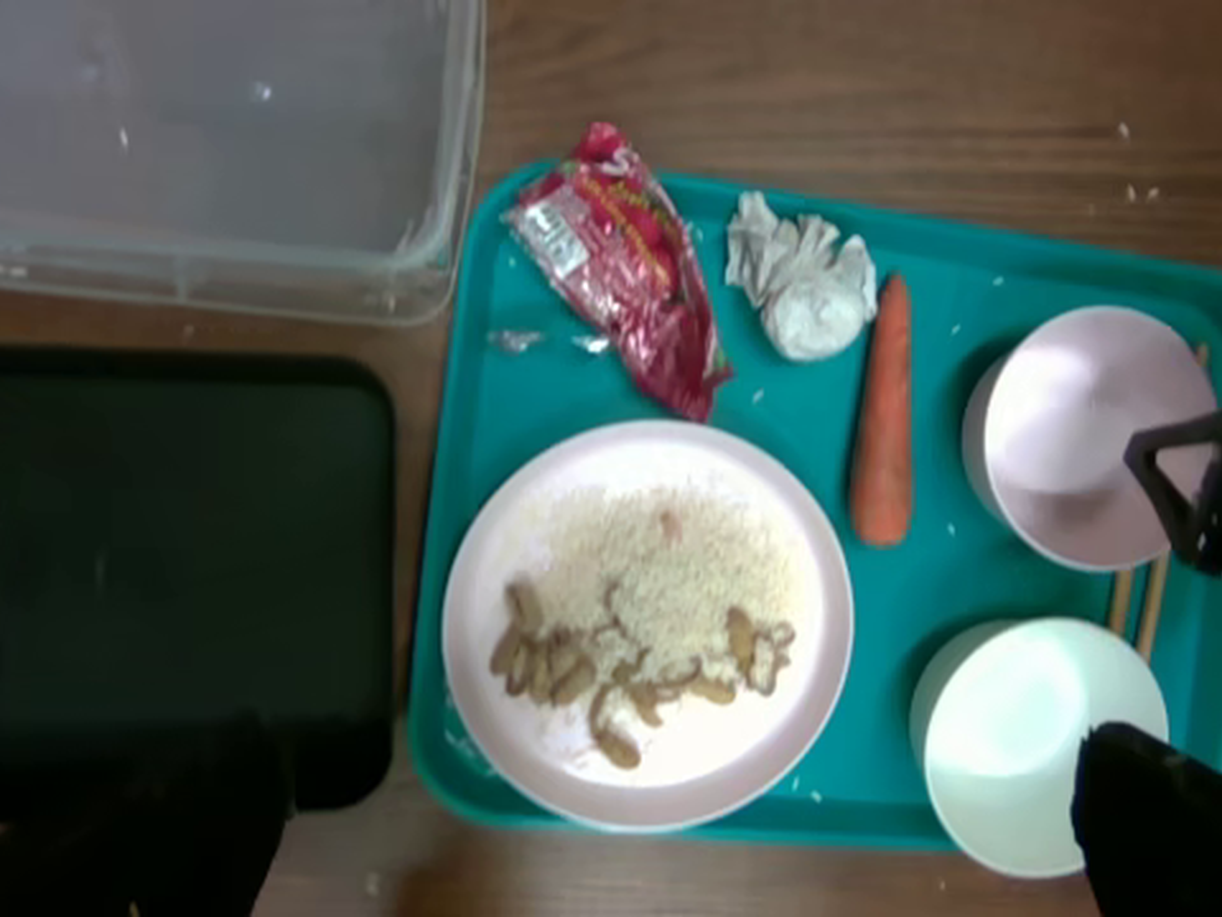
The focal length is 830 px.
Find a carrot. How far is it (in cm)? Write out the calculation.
Pixel: (882, 467)
Endpoints: (880, 291), (880, 546)
Span in pixels = 546 − 291 = 255 px
True span ≈ 12.2 cm
Distance from the camera = focal length × true span ÷ span in pixels = 830 × 12.2 ÷ 255 = 39.7 cm
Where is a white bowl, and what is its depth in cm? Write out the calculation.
Pixel: (1034, 678)
Endpoints: (955, 839), (1096, 627)
Span in pixels = √((1096 − 955)² + (839 − 627)²) = 255 px
True span ≈ 11.6 cm
Distance from the camera = focal length × true span ÷ span in pixels = 830 × 11.6 ÷ 255 = 37.8 cm
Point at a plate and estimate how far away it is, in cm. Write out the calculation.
Pixel: (724, 750)
Endpoints: (500, 773), (794, 480)
Span in pixels = √((794 − 500)² + (773 − 480)²) = 415 px
True span ≈ 18.6 cm
Distance from the camera = focal length × true span ÷ span in pixels = 830 × 18.6 ÷ 415 = 37.2 cm
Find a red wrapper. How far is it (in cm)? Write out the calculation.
Pixel: (594, 220)
Endpoints: (556, 168), (718, 384)
Span in pixels = √((718 − 556)² + (384 − 168)²) = 270 px
True span ≈ 11.8 cm
Distance from the camera = focal length × true span ÷ span in pixels = 830 × 11.8 ÷ 270 = 36.3 cm
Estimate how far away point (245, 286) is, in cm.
34.5
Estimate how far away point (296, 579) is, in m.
0.366
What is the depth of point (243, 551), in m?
0.363
